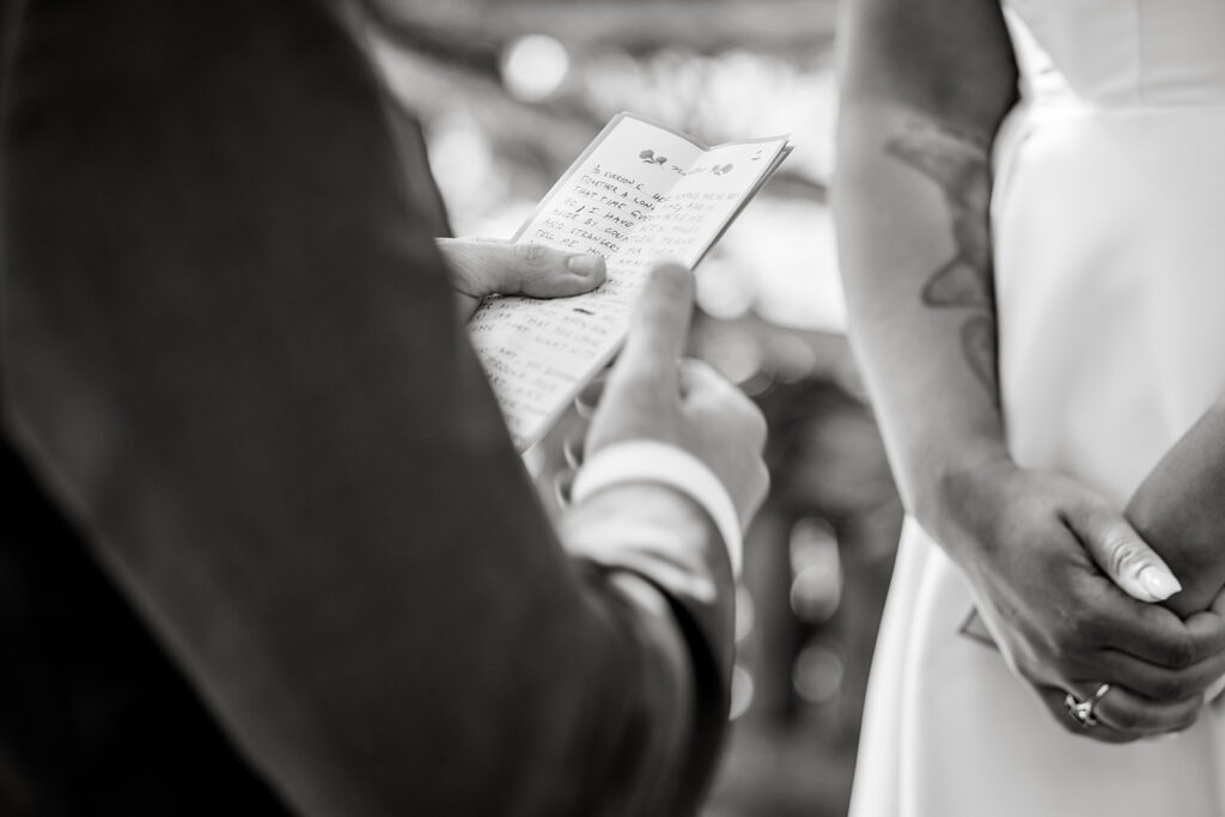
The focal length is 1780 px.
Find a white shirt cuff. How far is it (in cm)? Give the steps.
Position in the image: (664, 474)
Endpoints: (596, 453), (738, 516)
Apparent size = √((738 − 596)² + (516 − 453)²) = 155 px
True size ≈ 7.0 cm
Depth = focal length × true size / apparent size = 1780 × 7.0 / 155 = 80.4 cm
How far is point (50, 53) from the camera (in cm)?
64.4
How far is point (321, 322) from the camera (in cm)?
65.7
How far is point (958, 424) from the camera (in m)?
1.14
